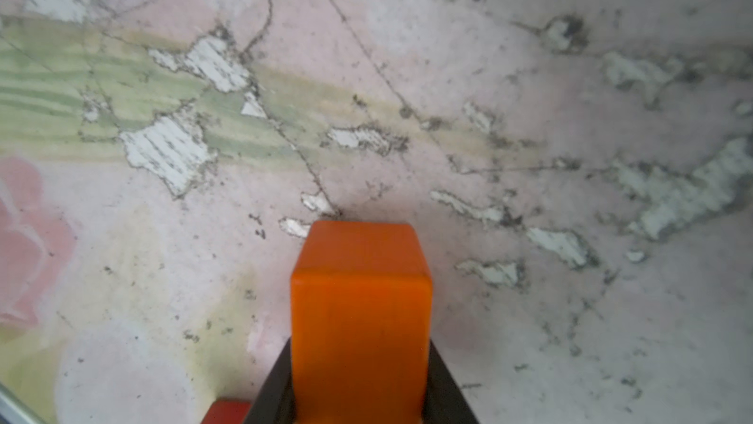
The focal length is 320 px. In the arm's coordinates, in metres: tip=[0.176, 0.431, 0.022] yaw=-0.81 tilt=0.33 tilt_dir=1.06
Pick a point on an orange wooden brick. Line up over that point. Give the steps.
Orange wooden brick: pixel (359, 277)
Spot straight below the gripper: (354, 354)
Gap right in the image ≈ 0.004 m
Gap up in the image ≈ 0.033 m
Image right, in the arm's axes = (cos(yaw), sin(yaw)) = (cos(-0.81), sin(-0.81)) = (0.689, -0.724)
Image up, in the arm's axes = (-sin(yaw), cos(yaw)) = (0.724, 0.689)
Move = gap right · image right + gap up · image up = 0.004 · (0.689, -0.724) + 0.033 · (0.724, 0.689) = (0.027, 0.020) m
Target = tip + move = (0.176, 0.431) + (0.027, 0.020) = (0.203, 0.451) m
Distance to move = √(0.027² + 0.020²) = 0.034 m
Lined up before moving (within 0.02 m)? 0.034 ≥ 0.02, so no
